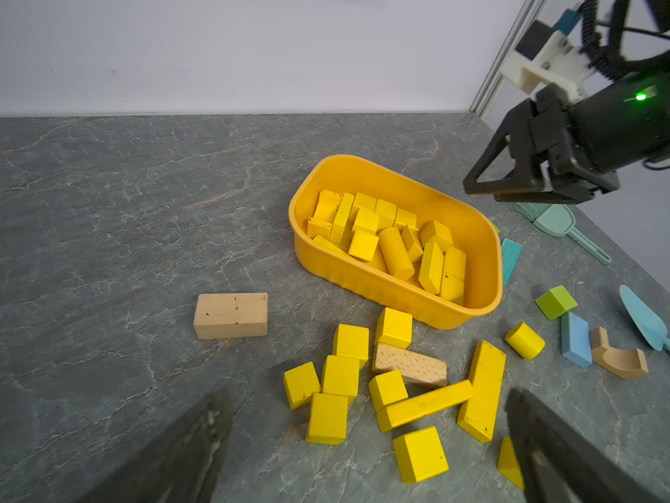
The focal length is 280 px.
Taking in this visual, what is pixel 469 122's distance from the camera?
2.227 ft

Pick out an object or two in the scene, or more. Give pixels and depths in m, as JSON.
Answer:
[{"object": "short cylinder", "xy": [525, 340], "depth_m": 0.298}]

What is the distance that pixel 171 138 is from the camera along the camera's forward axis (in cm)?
43.1

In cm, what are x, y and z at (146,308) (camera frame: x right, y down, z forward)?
(-17.5, 5.0, 28.5)

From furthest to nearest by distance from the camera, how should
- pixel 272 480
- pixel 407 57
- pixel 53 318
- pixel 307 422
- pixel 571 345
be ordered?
1. pixel 407 57
2. pixel 571 345
3. pixel 53 318
4. pixel 307 422
5. pixel 272 480

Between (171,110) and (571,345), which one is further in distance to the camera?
(171,110)

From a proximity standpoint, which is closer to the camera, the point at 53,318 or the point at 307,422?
the point at 307,422

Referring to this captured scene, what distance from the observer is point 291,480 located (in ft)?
0.734

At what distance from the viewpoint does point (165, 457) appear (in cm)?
7.2

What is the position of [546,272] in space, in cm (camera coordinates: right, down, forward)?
(33.1, 3.1, 41.1)

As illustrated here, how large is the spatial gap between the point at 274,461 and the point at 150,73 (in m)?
0.499

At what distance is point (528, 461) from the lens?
0.079m

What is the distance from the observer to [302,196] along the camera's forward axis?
32.5 centimetres

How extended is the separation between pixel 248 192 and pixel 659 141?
1.306 ft

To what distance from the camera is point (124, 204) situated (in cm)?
34.9

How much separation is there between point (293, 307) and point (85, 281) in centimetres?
19.4

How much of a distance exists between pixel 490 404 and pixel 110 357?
0.343m

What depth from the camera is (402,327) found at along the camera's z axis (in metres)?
0.280
